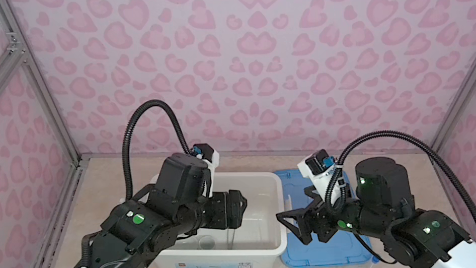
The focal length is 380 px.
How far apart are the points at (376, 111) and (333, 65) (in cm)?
22.7
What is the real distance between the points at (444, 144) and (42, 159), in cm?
123.7
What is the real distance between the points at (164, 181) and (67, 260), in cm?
61.6
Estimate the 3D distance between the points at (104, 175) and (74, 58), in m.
0.36
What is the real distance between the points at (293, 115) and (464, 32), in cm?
48.3
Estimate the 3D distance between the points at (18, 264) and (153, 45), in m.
0.67
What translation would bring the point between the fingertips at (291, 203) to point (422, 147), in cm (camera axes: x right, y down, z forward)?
17.0, -9.0, -16.3
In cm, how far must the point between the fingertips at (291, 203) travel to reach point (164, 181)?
28.1
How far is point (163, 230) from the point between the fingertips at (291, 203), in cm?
30.0
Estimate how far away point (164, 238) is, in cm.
51.0
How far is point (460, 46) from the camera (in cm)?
98.6
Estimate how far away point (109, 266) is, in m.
0.46
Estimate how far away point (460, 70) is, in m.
1.04
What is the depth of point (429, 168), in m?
1.21
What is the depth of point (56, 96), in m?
1.09
